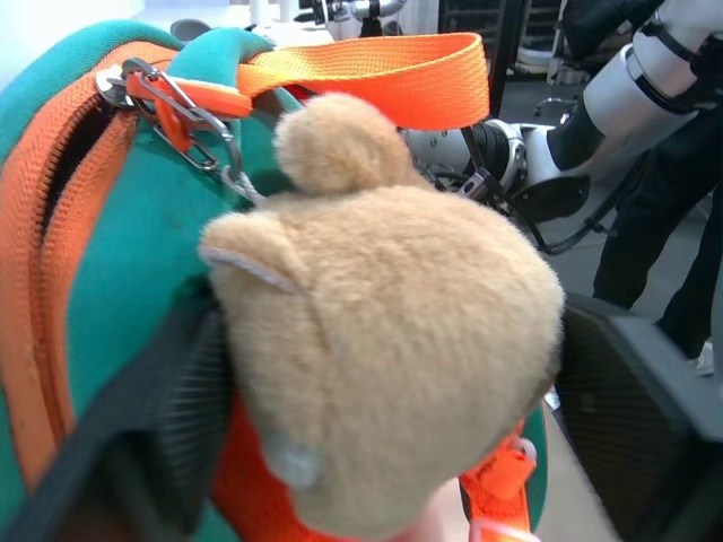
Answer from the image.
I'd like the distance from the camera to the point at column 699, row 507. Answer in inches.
Around 2.4 inches.

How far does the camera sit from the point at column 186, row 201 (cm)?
Around 9.1 centimeters.

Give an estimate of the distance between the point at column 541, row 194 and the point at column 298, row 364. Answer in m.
Around 0.344 meters.

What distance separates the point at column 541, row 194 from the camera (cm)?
Around 36.5 centimeters.

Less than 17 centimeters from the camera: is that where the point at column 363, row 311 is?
Yes.

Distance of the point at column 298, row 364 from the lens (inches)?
Around 2.8 inches.

